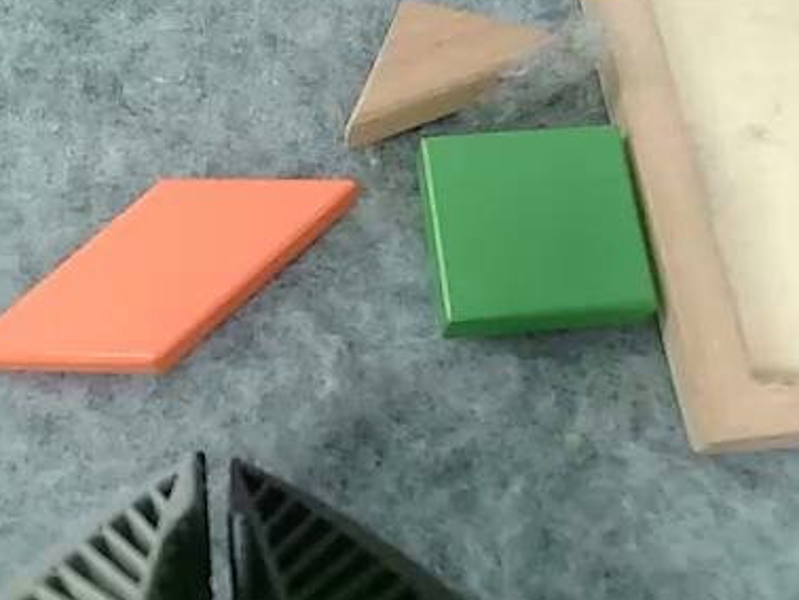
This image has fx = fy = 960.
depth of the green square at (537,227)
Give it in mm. Roughly 154 mm.
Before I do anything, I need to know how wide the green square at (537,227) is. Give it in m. Roughly 0.034 m.
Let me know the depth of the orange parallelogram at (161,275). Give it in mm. Roughly 157 mm.
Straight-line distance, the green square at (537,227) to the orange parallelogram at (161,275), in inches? Roughly 2.4 in.
